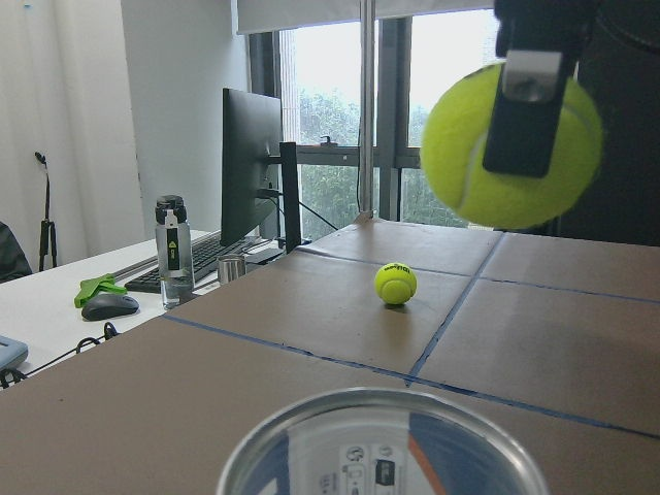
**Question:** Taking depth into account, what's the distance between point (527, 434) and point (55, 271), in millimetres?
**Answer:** 1268 millimetres

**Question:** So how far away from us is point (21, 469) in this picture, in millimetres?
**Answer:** 417 millimetres

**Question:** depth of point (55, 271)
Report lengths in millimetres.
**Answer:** 1303 millimetres

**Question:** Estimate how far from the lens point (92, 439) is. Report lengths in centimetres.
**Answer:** 45.8 centimetres

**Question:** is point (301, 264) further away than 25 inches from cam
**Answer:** yes

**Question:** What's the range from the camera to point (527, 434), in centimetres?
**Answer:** 45.7 centimetres

